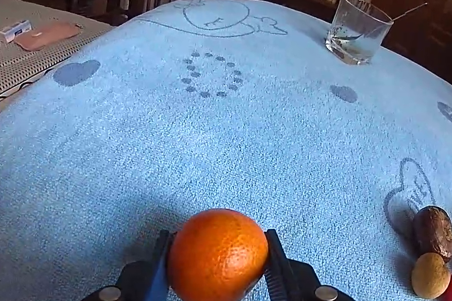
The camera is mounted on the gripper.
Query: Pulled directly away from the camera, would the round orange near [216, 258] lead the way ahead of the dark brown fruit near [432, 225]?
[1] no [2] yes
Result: [1]
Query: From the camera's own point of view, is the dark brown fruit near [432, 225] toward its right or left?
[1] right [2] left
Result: [1]
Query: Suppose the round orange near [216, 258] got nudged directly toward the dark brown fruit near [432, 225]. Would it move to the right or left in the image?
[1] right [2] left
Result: [1]
